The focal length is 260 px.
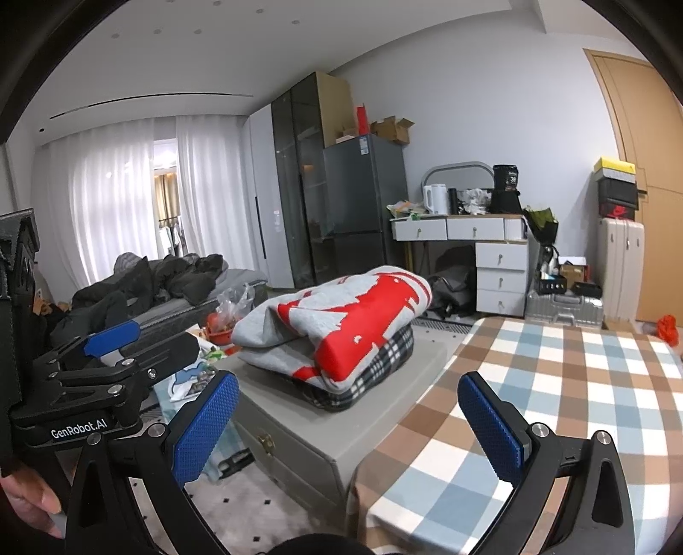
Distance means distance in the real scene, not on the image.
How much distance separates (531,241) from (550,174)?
55.2cm

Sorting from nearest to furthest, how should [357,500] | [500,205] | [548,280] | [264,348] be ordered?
1. [357,500]
2. [264,348]
3. [548,280]
4. [500,205]

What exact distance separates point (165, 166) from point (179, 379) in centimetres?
278.7

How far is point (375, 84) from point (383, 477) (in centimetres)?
274.5

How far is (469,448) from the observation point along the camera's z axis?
0.980 feet

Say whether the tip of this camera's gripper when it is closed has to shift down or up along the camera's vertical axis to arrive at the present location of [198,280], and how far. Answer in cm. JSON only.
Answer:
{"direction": "up", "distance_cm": 13.3}

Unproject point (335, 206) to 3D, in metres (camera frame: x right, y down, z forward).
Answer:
(-0.109, -0.750, 2.120)

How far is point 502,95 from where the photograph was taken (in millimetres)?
1275

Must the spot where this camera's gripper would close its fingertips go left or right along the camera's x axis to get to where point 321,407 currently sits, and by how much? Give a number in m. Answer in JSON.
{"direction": "left", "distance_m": 0.042}

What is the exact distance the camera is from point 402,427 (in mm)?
371

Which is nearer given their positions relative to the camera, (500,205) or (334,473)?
(334,473)

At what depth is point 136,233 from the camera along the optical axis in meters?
2.11

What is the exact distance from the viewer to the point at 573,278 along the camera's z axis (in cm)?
99.4

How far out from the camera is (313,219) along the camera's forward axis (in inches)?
94.82

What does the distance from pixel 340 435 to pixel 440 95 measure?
2.33 meters

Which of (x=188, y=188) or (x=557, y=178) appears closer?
(x=557, y=178)

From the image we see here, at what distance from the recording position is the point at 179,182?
236.3 centimetres

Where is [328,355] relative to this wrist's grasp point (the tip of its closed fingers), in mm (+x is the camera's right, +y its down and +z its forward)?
(-23, 30, 167)

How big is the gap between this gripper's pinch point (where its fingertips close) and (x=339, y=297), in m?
0.23

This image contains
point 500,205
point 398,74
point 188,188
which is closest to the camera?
point 500,205

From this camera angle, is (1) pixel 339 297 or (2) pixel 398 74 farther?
(2) pixel 398 74

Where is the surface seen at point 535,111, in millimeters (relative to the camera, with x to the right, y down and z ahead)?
(1338, -1321, 1167)

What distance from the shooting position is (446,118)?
1.64 metres

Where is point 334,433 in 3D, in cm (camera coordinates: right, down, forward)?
(-2.0, 18.6, 32.7)

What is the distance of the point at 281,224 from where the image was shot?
269.8 cm

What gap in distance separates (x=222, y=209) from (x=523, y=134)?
123.42 inches

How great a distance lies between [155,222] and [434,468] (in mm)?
3142
